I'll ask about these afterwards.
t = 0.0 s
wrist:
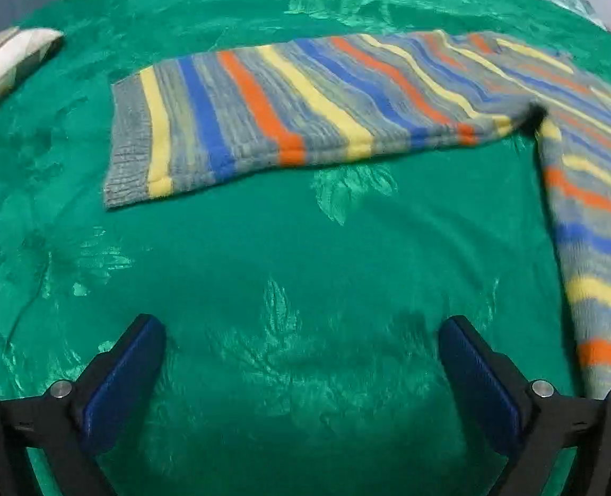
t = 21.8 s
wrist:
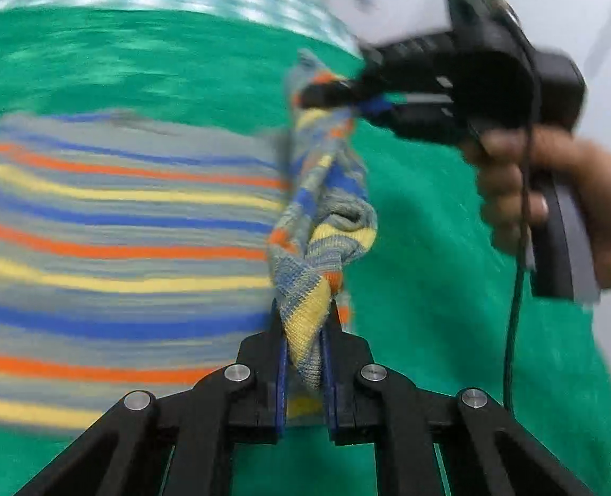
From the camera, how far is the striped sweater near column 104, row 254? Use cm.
15.1 centimeters

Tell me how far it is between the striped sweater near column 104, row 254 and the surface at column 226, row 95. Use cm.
31.5 centimeters

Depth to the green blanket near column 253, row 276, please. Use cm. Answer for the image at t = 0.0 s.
10.9 centimeters

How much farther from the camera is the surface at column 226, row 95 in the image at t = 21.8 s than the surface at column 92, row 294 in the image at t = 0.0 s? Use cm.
28.6 centimeters

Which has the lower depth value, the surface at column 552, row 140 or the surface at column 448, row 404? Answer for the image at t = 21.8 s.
the surface at column 448, row 404

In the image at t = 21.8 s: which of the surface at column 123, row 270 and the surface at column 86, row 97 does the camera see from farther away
the surface at column 86, row 97

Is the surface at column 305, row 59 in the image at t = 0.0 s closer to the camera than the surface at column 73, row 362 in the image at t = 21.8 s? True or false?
false

